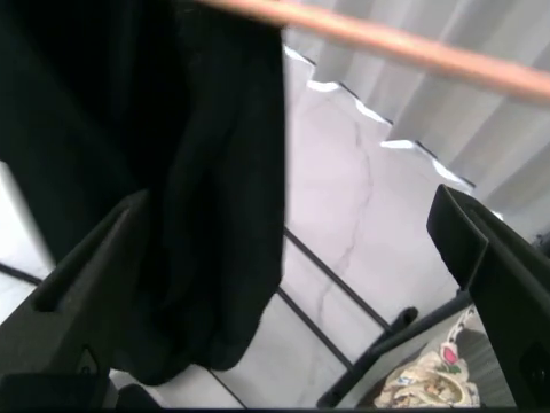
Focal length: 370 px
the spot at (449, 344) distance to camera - 0.60 meters
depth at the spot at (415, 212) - 1.34 meters
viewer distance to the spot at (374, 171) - 1.41 meters
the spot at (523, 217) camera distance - 1.27 meters
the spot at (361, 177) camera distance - 1.39 meters
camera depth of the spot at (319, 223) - 1.25 meters
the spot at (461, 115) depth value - 1.28 meters
